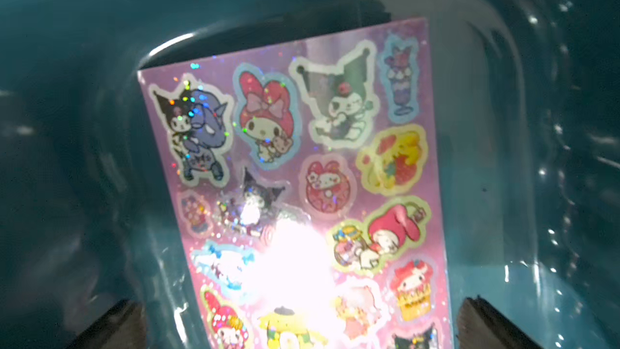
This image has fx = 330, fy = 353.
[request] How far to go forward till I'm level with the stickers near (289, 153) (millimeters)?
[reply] 26mm.
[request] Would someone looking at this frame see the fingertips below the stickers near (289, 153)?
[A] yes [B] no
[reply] [A] yes
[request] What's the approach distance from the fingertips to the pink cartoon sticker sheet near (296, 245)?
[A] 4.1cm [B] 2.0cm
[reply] [B] 2.0cm
